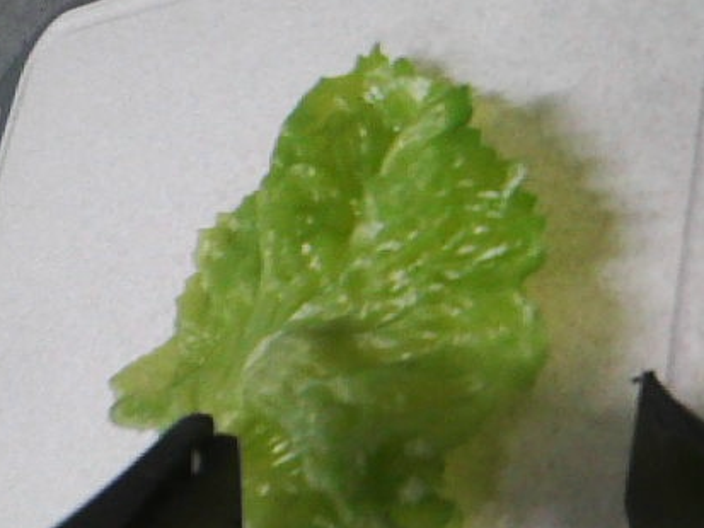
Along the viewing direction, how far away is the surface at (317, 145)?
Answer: 18.6 cm
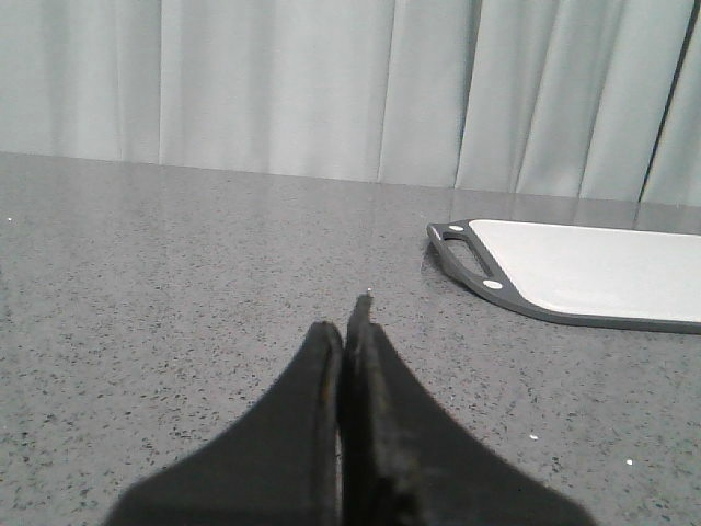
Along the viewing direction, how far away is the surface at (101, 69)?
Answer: 72.4 cm
